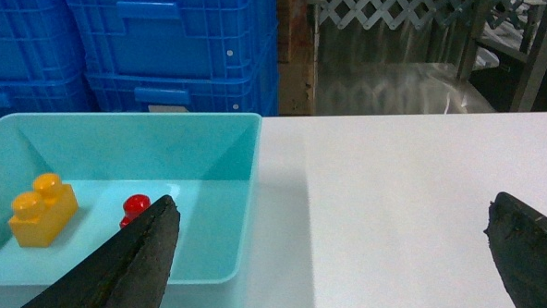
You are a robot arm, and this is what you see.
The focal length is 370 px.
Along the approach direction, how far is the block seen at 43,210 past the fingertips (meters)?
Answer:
0.206
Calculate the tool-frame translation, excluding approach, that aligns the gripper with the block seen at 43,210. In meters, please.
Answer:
0.276 left; 0.212 down
